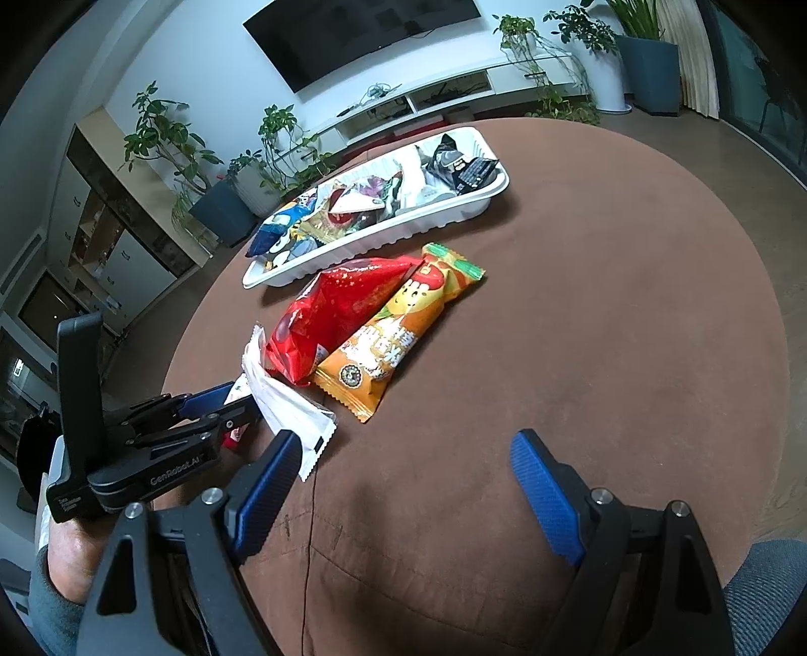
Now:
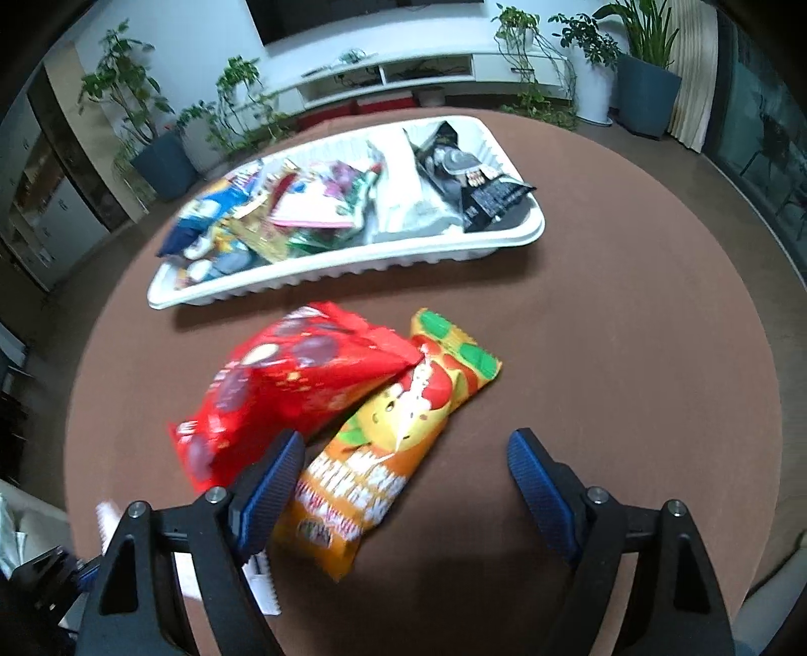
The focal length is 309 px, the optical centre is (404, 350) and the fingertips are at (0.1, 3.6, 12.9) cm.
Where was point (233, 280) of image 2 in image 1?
[305, 257]
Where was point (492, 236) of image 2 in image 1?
[471, 194]
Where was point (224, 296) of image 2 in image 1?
[299, 274]
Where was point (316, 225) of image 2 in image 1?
[360, 210]
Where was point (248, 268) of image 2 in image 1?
[315, 249]
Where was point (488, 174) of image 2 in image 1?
[467, 160]
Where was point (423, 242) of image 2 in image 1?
[427, 208]
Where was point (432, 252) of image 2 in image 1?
[434, 212]
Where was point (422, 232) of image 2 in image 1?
[427, 204]
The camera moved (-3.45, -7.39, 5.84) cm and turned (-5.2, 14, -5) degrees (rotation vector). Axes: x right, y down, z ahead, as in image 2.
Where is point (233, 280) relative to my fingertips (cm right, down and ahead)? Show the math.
Match in image 1: (305, 257)
Lens distortion: significant, but it mostly cancels in the depth
Corrected for the turn = (305, 257) rotated by (5.2, -14, 5) degrees = (219, 199)
Shift in y = 199 - 280 = -81 px
Pixels from centre = 199 - 350 = -151 px
Depth = (focal length · move down - pixels from centre · move ahead) / shift = (309 · (-7.39) - (-151) · 5.84) / (-81) = (-2283.51 - (-881.84)) / (-81) = -1401.67 / (-81) = 17.3 cm
Right of the camera ≈ -11.0 cm
Down from the camera ≈ -4.5 cm
From the fingertips = (right, down, depth) - fingertips = (-11.0, -4.5, 17.3) - (0.1, 3.6, 12.9) = (-11.1, -8.1, 4.4) cm
Between the fingers? no
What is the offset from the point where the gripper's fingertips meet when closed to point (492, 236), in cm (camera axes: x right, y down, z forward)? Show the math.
Match in image 1: (471, 194)
Lens distortion: significant, but it mostly cancels in the depth
Corrected for the turn = (471, 194) rotated by (5.2, -14, 5) degrees = (411, 166)
Shift in x = 411 - 492 = -81 px
Pixels from centre = 411 - 404 = 7 px
Depth = (focal length · move right - pixels from centre · move ahead) / shift = (309 · (-3.45) - 7 · 5.84) / (-81) = (-1066.05 - 40.88) / (-81) = -1106.93 / (-81) = 13.7 cm
Right of the camera ≈ 4.2 cm
Down from the camera ≈ -5.5 cm
From the fingertips = (right, down, depth) - fingertips = (4.2, -5.5, 13.7) - (0.1, 3.6, 12.9) = (4.1, -9.1, 0.8) cm
Between the fingers? no
